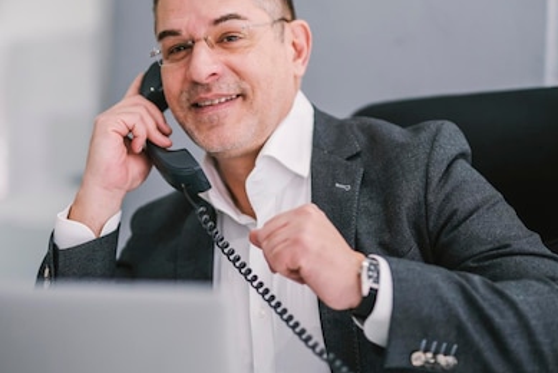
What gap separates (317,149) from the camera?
1307 millimetres

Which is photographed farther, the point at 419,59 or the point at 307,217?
the point at 419,59

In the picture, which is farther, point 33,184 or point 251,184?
point 33,184

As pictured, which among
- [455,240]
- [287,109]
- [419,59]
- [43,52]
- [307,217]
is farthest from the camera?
[43,52]

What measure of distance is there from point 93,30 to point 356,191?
2.46m

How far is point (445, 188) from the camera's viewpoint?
1.18m

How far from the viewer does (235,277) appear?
4.42 ft

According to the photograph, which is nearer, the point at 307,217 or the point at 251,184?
the point at 307,217

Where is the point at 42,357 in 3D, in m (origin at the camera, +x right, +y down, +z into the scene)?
(-0.18, 0.13, 0.56)

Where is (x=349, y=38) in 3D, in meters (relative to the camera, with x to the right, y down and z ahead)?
(0.16, -0.35, 1.76)

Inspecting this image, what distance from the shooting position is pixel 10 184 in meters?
3.40

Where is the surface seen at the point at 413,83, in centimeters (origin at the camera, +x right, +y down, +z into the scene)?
(31, -24, 175)

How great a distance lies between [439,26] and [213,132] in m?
0.66

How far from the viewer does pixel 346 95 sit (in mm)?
1801

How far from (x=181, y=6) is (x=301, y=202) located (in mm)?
411

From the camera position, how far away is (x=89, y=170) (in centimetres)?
133

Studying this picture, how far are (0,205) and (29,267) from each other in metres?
0.31

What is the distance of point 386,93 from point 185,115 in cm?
60

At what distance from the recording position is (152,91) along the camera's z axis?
1.45m

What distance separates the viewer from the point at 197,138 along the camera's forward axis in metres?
1.36

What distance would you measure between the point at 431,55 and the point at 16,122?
2.28m

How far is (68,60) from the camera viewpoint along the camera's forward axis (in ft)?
11.1

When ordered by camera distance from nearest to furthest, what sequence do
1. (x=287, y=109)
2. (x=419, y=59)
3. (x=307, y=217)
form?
1. (x=307, y=217)
2. (x=287, y=109)
3. (x=419, y=59)
